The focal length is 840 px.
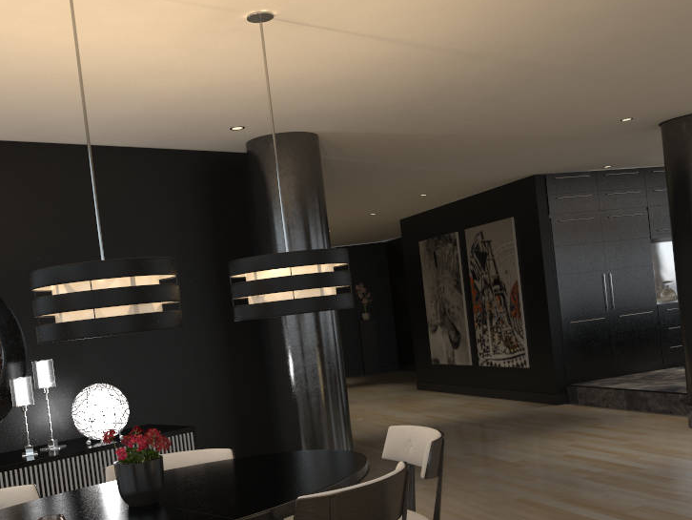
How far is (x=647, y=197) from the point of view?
10675 millimetres

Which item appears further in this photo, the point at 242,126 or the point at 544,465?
the point at 544,465

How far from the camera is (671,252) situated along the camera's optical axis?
11.6 metres

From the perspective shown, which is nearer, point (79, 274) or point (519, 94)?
point (79, 274)

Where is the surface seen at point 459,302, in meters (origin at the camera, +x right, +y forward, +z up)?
(1.60, 11.92, -0.61)

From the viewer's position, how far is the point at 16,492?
3559 mm

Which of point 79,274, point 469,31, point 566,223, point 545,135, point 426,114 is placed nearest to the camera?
point 79,274

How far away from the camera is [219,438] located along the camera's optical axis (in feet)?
20.4

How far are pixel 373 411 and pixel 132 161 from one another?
20.3ft

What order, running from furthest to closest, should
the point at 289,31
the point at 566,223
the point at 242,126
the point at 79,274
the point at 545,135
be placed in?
the point at 566,223, the point at 545,135, the point at 242,126, the point at 289,31, the point at 79,274

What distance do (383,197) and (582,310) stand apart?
2.77 metres

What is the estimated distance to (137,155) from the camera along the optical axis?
239 inches

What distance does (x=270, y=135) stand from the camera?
6.20 meters

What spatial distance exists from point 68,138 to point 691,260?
527 cm

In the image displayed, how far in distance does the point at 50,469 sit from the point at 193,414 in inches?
59.9

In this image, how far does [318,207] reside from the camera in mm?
6274

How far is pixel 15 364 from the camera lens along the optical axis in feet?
17.1

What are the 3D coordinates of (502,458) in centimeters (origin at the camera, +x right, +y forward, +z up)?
(134, 711, -169)

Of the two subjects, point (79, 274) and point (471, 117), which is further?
point (471, 117)

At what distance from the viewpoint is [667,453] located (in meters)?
6.61

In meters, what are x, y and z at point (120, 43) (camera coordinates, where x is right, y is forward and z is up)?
(-1.03, 3.92, 0.98)

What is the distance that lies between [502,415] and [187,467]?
6378 millimetres

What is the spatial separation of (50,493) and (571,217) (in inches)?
288
